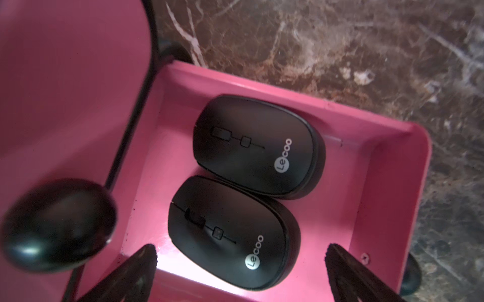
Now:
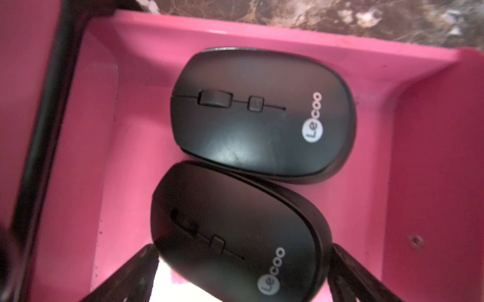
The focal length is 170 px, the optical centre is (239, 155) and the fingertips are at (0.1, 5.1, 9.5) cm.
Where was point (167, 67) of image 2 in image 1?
[199, 96]
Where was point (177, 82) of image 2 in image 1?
[203, 110]
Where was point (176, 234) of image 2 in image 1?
[187, 226]
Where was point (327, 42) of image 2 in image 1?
[317, 104]
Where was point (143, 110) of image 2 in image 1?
[177, 124]
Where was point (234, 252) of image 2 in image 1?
[229, 238]
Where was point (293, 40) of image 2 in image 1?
[292, 99]
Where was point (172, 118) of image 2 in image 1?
[193, 136]
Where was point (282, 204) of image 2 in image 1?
[266, 208]
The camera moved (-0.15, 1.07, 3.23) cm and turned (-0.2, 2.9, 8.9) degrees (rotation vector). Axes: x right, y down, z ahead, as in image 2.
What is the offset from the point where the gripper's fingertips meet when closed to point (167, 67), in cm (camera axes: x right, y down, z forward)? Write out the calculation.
Same point in image 1: (199, 96)
Lens distortion: small
Corrected for the turn = (199, 96) rotated by (0.2, -2.9, -8.9) degrees = (181, 102)
Shift in y = 102 - 67 = 35 px
Pixels from centre = 102 - 155 = -53 px
Depth = (focal length * move down - pixels from centre * move ahead) / shift = (170 * 1.07 - (-53) * 3.23) / 35 = (181.9 - (-171.19)) / 35 = 353.09 / 35 = 10.1 cm
Right of the camera: about -4.3 cm
Down from the camera: about -4.9 cm
From the fingertips = (right, down, depth) - fingertips = (-4.3, -4.9, 10.1) - (0.1, 5.1, 9.5) = (-4.4, -10.0, 0.6) cm
Would the fingertips close on that exact spot? no
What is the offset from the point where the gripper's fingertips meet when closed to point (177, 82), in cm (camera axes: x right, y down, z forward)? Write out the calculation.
Same point in image 1: (203, 110)
Lens distortion: small
Corrected for the turn = (203, 110) rotated by (0.2, -2.9, -8.9) degrees = (187, 116)
Shift in y = 116 - 82 = 34 px
Pixels from centre = 116 - 155 = -39 px
Depth = (focal length * move down - pixels from centre * move ahead) / shift = (170 * 1.07 - (-39) * 3.23) / 34 = (181.9 - (-125.97)) / 34 = 307.87 / 34 = 9.1 cm
Right of the camera: about -3.3 cm
Down from the camera: about -3.6 cm
From the fingertips = (right, down, depth) - fingertips = (-3.3, -3.6, 9.1) - (0.1, 5.1, 9.5) = (-3.4, -8.7, -0.4) cm
Would the fingertips close on that exact spot? no
